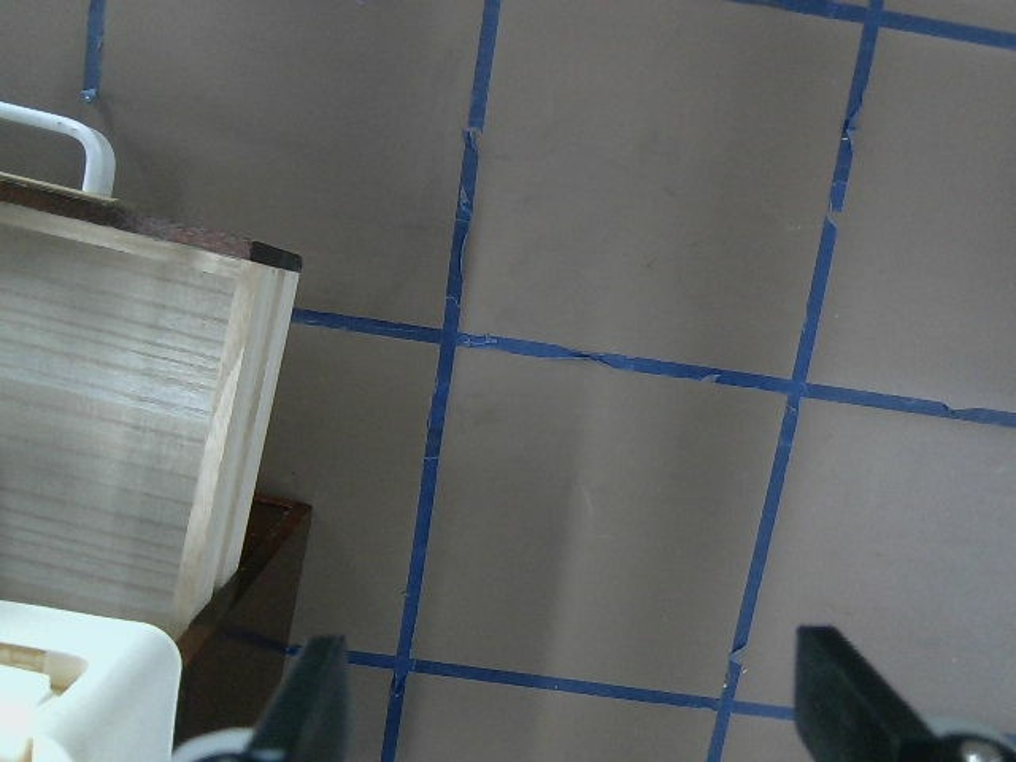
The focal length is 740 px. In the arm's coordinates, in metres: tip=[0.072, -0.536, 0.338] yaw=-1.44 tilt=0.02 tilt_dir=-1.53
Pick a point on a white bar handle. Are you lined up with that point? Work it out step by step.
White bar handle: pixel (100, 162)
Spot straight below the gripper: (525, 414)
Offset right in the picture ~ -0.194 m
Offset up in the picture ~ 0.143 m
Picture right, in the arm's axes = (cos(yaw), sin(yaw)) = (cos(-1.44), sin(-1.44)) = (0.130, -0.991)
Picture up, in the arm's axes = (-sin(yaw), cos(yaw)) = (0.991, 0.130)
Move = offset right * picture right + offset up * picture up = -0.194 * (0.130, -0.991) + 0.143 * (0.991, 0.130) = (0.116, 0.211) m
Goal = tip + move = (0.072, -0.536) + (0.116, 0.211) = (0.188, -0.325) m
Distance to move = sqrt(0.116**2 + 0.211**2) = 0.241 m
Lined up (within 0.02 m)? 0.241 >= 0.02, so no
